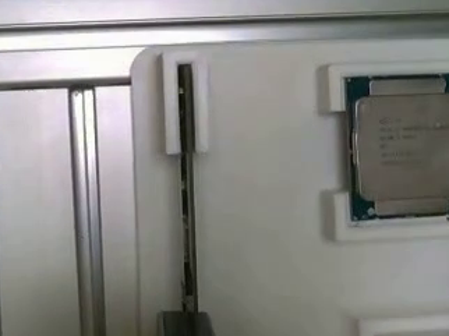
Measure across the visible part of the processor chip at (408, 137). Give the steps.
Actual span ≈ 5.0 cm
Opposite edges: (406, 77), (411, 215)
Span in pixels = √((411 − 406)² + (215 − 77)²) = 138 px
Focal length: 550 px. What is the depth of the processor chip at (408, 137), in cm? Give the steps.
Distance from the camera = focal length × actual span / span in pixels = 550 × 5.0 / 138 = 19.9 cm
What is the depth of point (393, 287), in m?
0.21
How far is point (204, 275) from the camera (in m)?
0.20
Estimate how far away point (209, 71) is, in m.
0.21
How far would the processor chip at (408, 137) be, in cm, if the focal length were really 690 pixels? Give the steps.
Distance from the camera = focal length × actual span / span in pixels = 690 × 5.0 / 138 = 25.0 cm
